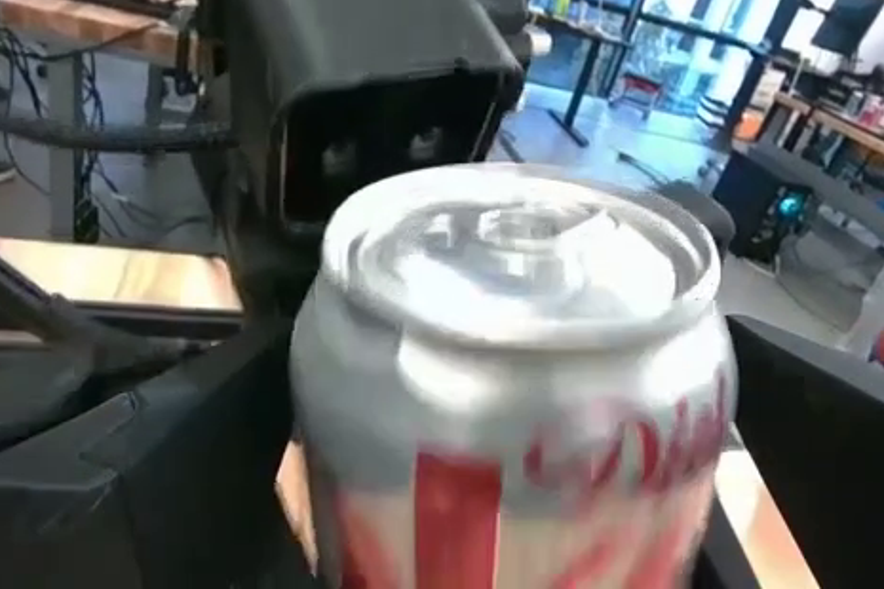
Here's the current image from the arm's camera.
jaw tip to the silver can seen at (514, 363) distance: 43 mm
